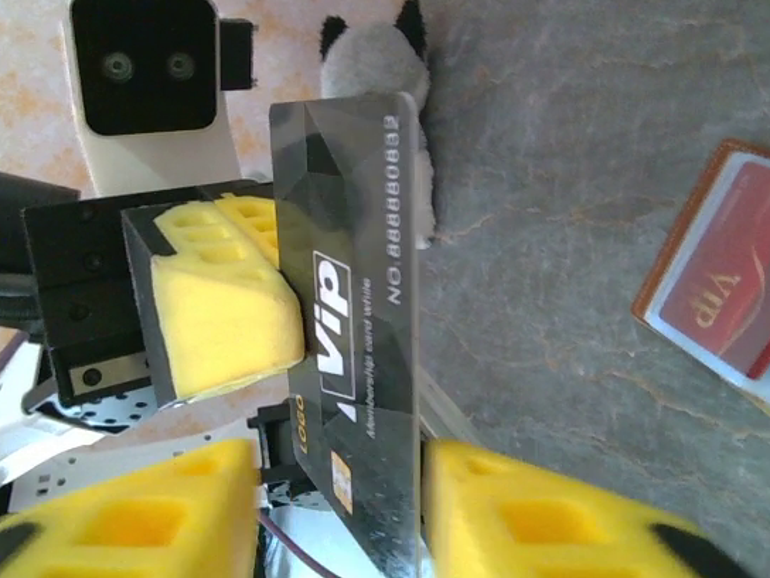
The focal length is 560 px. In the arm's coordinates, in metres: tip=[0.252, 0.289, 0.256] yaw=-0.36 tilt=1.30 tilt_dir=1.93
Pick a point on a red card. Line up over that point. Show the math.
Red card: at (732, 295)
Where the gripper would land: (378, 464)
Gap right in the image ≈ -0.064 m, after correcting for the viewing angle (in raw pixels, the point is right of the landing spot)
Gap up in the image ≈ 0.072 m
Image right, in the arm's axes = (cos(yaw), sin(yaw)) = (cos(-0.36), sin(-0.36)) = (0.936, -0.352)
Image up, in the arm's axes = (-sin(yaw), cos(yaw)) = (0.352, 0.936)
Move = gap right * image right + gap up * image up = -0.064 * (0.936, -0.352) + 0.072 * (0.352, 0.936) = (-0.035, 0.090) m
Goal = tip + move = (0.252, 0.289) + (-0.035, 0.090) = (0.217, 0.379) m
Distance to move = sqrt((-0.035)^2 + 0.090^2) = 0.097 m
Lined up before the move (within 0.02 m)? 0.097 >= 0.02, so no
